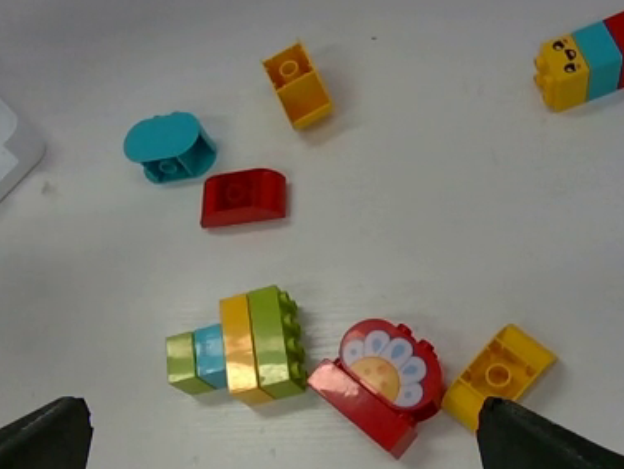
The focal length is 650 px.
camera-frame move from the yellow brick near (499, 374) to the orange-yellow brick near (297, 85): 10.9 centimetres to the left, 18.8 centimetres up and 7.8 centimetres forward
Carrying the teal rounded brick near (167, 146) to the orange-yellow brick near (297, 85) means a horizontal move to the right in the frame.
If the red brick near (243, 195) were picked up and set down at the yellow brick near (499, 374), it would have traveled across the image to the right.
